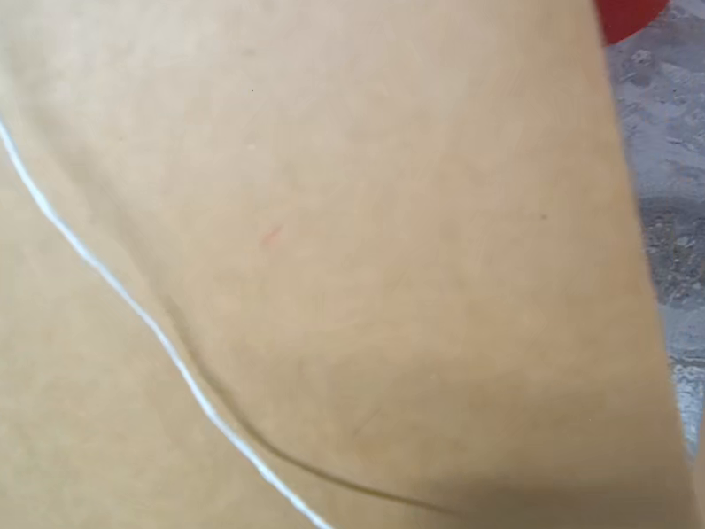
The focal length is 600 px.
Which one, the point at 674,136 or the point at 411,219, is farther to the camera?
the point at 674,136

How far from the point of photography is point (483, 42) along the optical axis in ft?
0.246

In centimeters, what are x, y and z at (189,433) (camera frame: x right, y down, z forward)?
(-3.0, 2.9, 11.3)

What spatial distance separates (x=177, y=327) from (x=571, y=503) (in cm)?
7.3

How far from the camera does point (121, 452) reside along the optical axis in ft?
0.391

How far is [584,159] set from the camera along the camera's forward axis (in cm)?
7.7

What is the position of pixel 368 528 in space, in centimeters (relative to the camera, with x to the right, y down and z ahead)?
(0.3, 4.5, 11.1)

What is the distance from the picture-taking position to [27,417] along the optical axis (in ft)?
0.399

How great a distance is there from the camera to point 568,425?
93 millimetres

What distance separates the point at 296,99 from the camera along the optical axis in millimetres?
84

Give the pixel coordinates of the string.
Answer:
(21, 169)

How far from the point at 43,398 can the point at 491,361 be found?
0.086 m

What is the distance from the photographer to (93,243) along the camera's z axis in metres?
0.102

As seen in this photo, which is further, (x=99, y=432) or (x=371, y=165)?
(x=99, y=432)

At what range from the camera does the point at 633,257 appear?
0.081m

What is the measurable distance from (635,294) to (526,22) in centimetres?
3.9

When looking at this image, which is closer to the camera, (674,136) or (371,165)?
(371,165)
